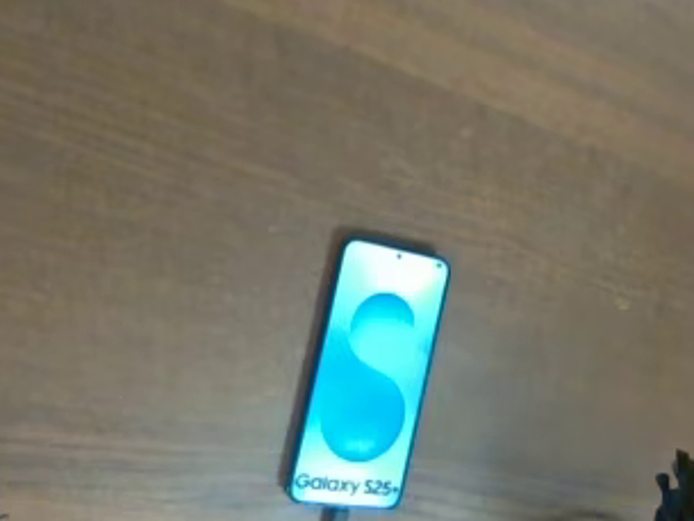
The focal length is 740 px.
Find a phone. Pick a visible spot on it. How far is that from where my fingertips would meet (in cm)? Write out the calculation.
Where the fingertips would meet: pixel (336, 486), depth ~ 9.5 cm
Phone: pixel (390, 292), depth ~ 44.6 cm
Ahead = object depth - fingertip depth = 44.6 - 9.5 = 35.1 cm
Right of the fingertips ~ 2.9 cm
Down from the fingertips ~ 0.7 cm
Straight-line distance = sqrt(ahead**2 + right**2 + down**2) = sqrt(35.1**2 + 2.9**2 + 0.7**2) = 35.2 cm
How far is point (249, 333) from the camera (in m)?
0.421
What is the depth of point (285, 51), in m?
0.425
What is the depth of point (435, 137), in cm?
46.8
